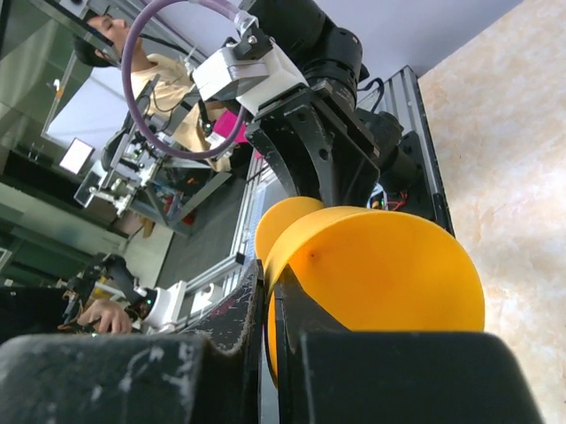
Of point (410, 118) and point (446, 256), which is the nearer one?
point (446, 256)

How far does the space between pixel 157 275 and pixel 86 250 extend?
144.6 centimetres

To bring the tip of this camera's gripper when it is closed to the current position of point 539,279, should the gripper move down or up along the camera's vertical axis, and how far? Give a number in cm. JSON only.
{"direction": "down", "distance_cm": 4.6}

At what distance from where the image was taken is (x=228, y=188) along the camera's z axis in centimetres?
339.8

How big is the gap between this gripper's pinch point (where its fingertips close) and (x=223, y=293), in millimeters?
769

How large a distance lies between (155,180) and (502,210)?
3.745 m

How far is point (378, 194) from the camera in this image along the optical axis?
0.605 metres

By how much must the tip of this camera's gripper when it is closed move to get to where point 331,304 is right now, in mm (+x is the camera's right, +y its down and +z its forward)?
(28, 24, 22)

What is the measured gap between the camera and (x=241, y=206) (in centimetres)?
105.2

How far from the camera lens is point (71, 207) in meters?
4.644

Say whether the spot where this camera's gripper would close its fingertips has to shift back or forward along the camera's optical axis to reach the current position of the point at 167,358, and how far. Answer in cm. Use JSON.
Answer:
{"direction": "back", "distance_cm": 11.7}

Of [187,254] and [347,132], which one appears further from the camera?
[187,254]

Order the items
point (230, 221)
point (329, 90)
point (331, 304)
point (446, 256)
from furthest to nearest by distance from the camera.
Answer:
point (230, 221), point (329, 90), point (331, 304), point (446, 256)

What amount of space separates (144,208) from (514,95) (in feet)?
12.049

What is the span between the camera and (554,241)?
1.170 ft

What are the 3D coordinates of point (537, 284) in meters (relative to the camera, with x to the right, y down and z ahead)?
(0.260, 0.072, 0.350)

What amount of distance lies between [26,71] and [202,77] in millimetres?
3956

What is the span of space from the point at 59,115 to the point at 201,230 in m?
1.708

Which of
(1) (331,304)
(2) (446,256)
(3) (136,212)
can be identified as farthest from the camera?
(3) (136,212)

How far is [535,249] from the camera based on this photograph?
1.205 feet

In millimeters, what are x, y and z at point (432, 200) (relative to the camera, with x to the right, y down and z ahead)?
(219, -20, 504)

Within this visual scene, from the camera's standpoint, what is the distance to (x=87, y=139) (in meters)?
3.407

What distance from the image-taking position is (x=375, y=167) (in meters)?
0.289

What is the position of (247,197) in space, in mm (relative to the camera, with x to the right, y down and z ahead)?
(-108, -53, 1056)

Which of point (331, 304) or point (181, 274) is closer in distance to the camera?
point (331, 304)

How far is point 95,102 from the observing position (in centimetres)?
315.3

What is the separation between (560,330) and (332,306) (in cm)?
28.5
